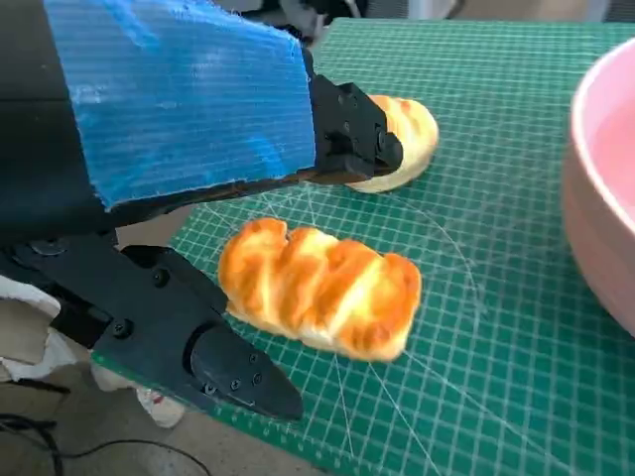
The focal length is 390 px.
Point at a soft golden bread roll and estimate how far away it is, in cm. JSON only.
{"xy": [411, 121], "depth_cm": 25.1}
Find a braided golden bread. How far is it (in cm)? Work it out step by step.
Position in the image: (310, 287)
Edges: (220, 257), (412, 319)
Apparent size = sqrt((412 - 220)**2 + (319 - 257)**2) = 202 px
True size ~ 10.7 cm
Depth = focal length * true size / apparent size = 390 * 10.7 / 202 = 20.7 cm
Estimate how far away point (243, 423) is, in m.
0.20
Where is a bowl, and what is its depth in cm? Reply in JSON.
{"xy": [593, 111], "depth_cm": 19.4}
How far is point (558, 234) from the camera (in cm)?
23.6
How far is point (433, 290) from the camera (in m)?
0.23
